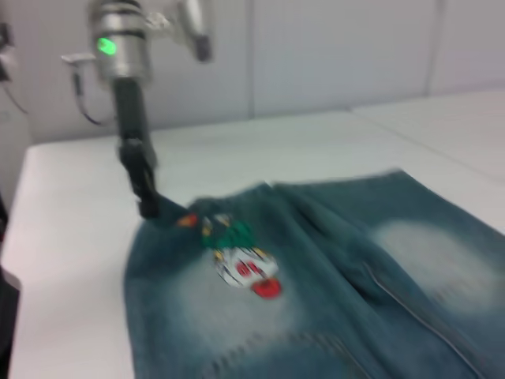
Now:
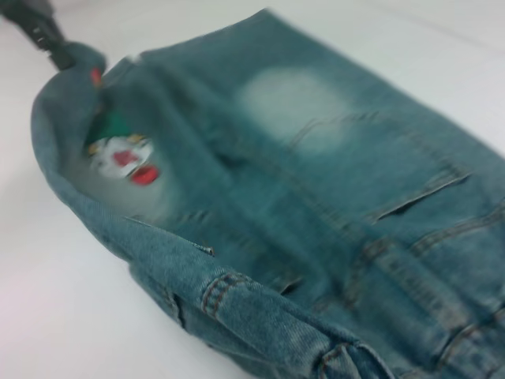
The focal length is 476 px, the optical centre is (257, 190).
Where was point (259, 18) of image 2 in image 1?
[395, 176]
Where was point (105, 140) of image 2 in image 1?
[230, 249]
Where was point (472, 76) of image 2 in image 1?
out of view
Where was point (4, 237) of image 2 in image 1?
[110, 320]
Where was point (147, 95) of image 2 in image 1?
[276, 219]
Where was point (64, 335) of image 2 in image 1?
out of view
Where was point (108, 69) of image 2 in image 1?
[241, 188]
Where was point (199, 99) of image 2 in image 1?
[330, 233]
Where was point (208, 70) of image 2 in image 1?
[340, 210]
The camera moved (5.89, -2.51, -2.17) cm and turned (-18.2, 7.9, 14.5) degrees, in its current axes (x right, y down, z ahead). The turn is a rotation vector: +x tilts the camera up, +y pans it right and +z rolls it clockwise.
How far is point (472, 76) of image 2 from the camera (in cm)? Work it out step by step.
In image 1: out of view, so can't triangulate
Estimated depth ≈ 46.6 cm
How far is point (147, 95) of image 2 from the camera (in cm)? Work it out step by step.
In image 1: (276, 219)
Lens distortion: small
Corrected for the turn = (276, 219) rotated by (18.2, -7.9, -14.5) degrees = (197, 69)
Shift in x = 197 - 147 = 50 px
Pixels from centre = 197 - 257 = -60 px
Depth = (focal length * move right - pixels from centre * move ahead) / shift = (476 * 5.89 - (-60) * (-2.17)) / 50 = (2803.64 - 130.2) / 50 = 2673.44 / 50 = 53.5 cm
